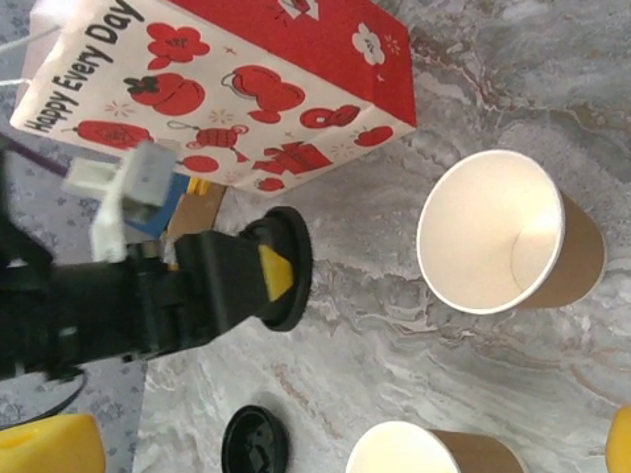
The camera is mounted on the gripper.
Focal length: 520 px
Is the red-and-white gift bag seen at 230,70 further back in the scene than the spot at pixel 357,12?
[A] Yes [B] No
[B] No
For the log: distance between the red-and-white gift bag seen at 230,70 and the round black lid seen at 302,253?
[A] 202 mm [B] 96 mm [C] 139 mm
[C] 139 mm
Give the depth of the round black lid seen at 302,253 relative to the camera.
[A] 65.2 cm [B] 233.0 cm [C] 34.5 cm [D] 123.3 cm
[C] 34.5 cm
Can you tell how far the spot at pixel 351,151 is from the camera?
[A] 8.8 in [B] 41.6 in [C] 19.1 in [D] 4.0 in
[C] 19.1 in
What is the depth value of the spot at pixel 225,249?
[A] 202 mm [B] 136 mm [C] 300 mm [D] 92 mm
[C] 300 mm
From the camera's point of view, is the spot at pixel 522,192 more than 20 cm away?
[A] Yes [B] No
[A] Yes
